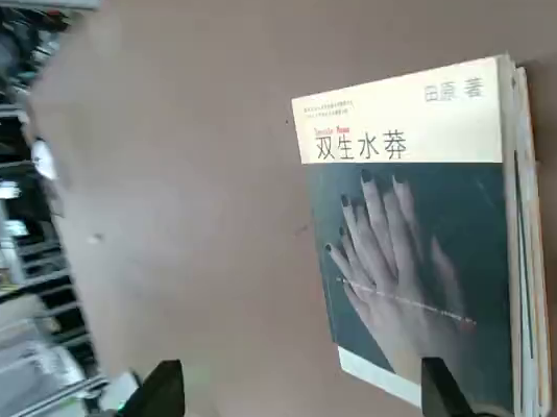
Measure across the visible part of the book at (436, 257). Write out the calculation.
Physical span ≈ 16.8 cm
Endpoints: (321, 276), (541, 241)
Span in the image = sqrt((541 - 321)^2 + (276 - 241)^2) = 223 px
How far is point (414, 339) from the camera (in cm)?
28.0
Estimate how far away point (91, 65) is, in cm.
83.8
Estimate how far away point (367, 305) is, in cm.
30.9
